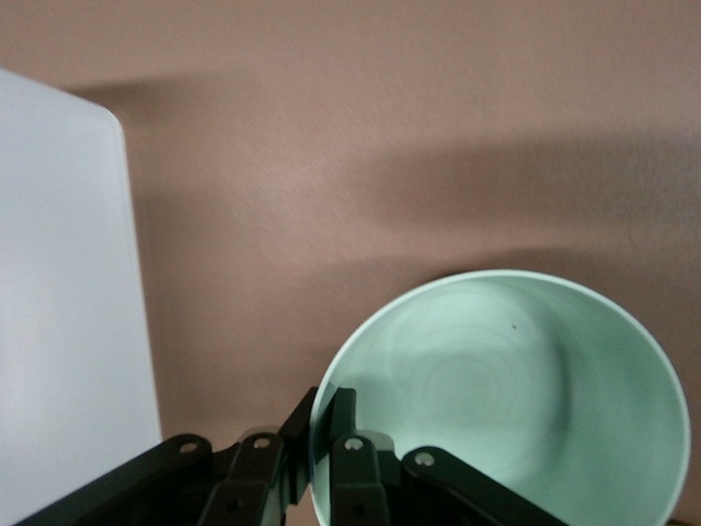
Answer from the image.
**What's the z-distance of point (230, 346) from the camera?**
I'd say 19.8 centimeters.

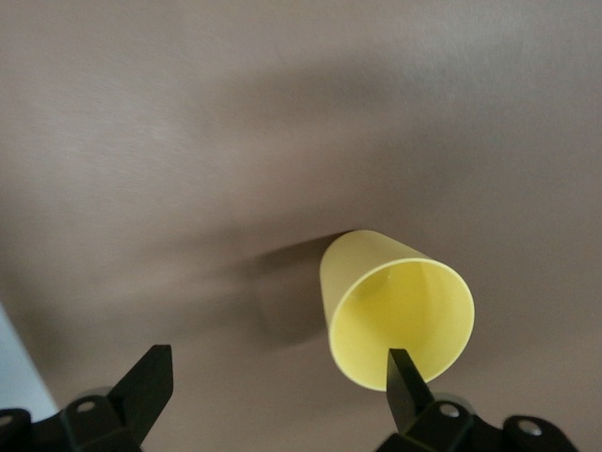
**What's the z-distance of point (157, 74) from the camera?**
I'd say 20.8 centimeters.

